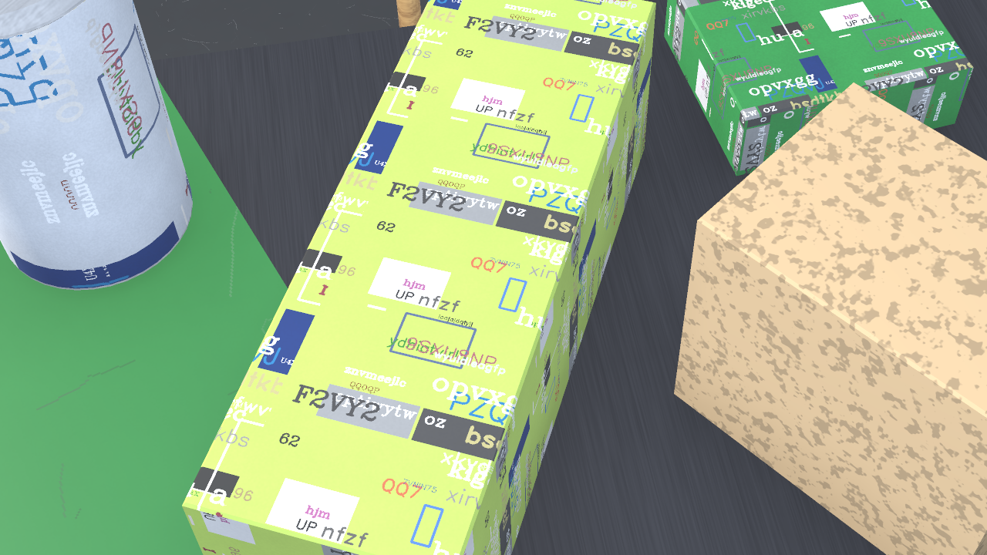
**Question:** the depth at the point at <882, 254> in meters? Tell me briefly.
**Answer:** Roughly 0.368 metres.

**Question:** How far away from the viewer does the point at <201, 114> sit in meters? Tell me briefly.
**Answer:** 0.527 metres or so.

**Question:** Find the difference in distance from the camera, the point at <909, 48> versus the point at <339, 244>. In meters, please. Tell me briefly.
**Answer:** Roughly 0.098 metres.

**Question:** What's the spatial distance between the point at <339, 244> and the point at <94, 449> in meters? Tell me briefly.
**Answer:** Looks like 0.112 metres.

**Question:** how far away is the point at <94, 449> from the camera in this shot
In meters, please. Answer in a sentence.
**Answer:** It's about 0.441 metres away.

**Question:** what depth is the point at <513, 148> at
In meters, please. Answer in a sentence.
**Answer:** I'd estimate 0.416 metres.

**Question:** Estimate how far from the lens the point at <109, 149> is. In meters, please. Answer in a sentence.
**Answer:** That's 0.431 metres.

